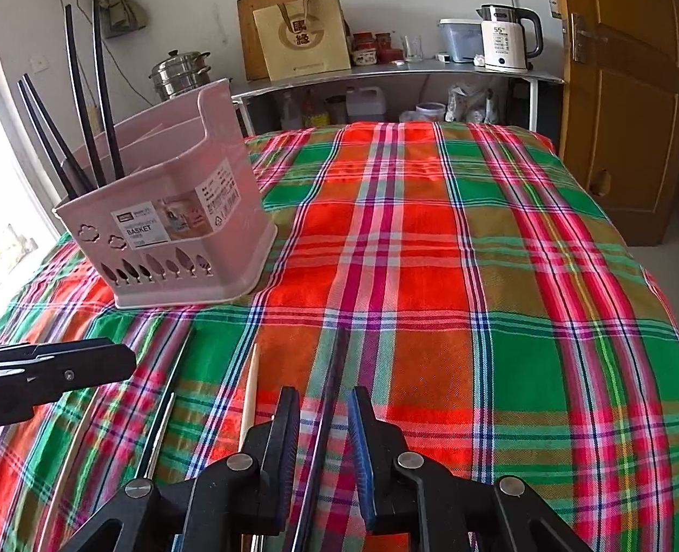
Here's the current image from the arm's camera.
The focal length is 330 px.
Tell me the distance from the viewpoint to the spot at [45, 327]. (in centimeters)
24.6
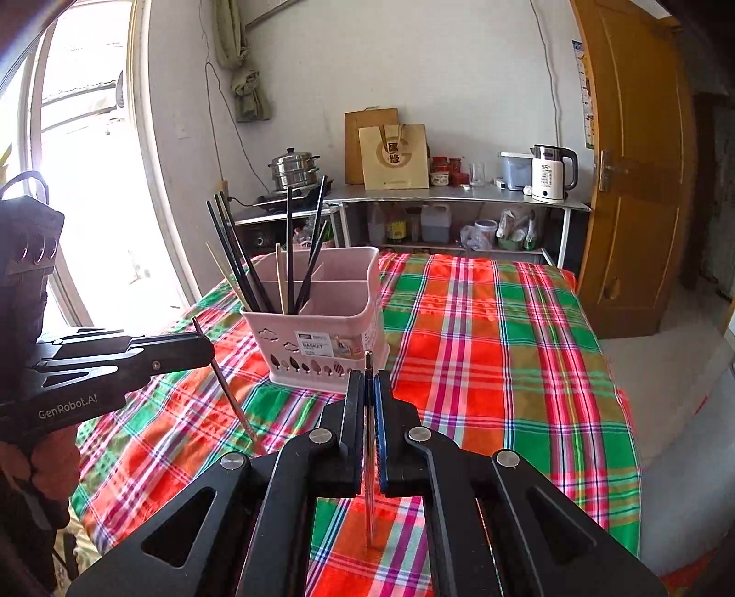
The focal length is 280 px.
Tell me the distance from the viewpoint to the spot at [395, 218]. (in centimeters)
148.8
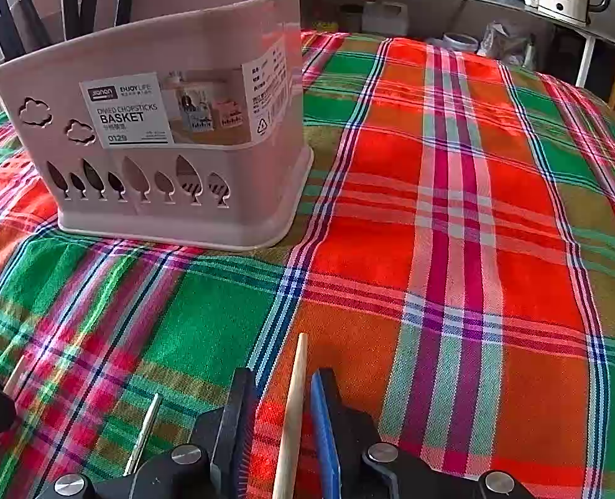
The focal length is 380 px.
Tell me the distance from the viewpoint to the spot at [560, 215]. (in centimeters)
18.9
